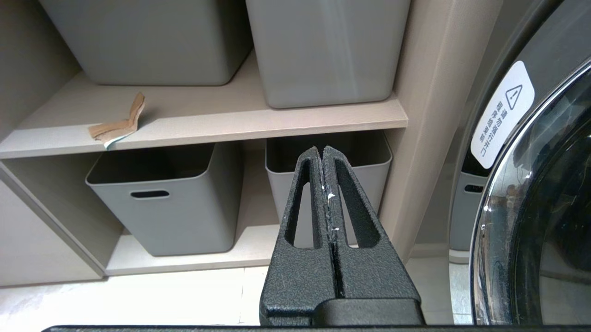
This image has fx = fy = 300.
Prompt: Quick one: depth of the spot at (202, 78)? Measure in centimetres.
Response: Its depth is about 61.3 cm.

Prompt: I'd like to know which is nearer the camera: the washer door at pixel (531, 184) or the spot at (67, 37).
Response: The washer door at pixel (531, 184).

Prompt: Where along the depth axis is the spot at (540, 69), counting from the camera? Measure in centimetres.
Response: Around 22.6 cm.

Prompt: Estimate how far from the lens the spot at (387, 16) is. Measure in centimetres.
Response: 43.1 cm, roughly.

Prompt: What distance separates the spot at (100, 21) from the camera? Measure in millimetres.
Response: The depth is 547 mm.

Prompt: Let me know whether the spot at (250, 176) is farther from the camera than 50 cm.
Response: yep

